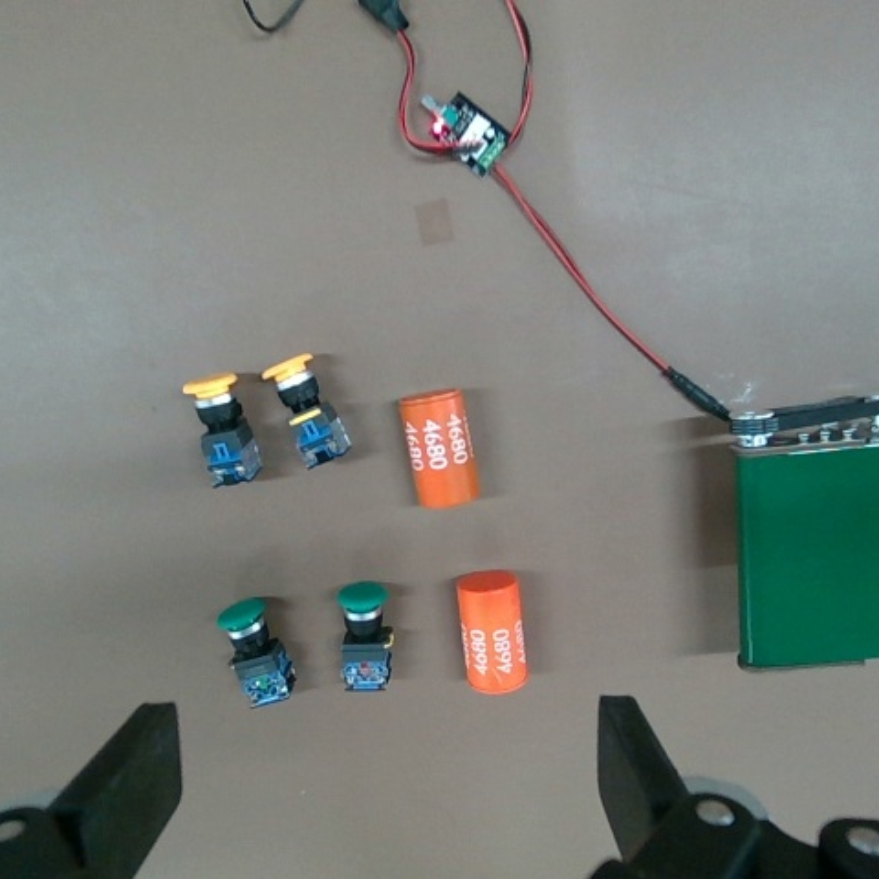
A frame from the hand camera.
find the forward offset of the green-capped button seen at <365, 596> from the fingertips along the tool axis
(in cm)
36.7cm.

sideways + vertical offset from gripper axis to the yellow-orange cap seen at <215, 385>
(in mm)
147mm to the left, 76mm up.

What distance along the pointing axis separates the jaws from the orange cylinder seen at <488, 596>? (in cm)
34.3cm.

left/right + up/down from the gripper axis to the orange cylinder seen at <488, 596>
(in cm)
4.6cm to the right, 7.5cm down.

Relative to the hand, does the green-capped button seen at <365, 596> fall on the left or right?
Left.

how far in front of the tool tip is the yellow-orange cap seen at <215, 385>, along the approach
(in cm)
34.4cm.

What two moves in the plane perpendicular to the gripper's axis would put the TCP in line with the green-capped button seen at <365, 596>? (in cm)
4.5cm to the left, 8.3cm down.

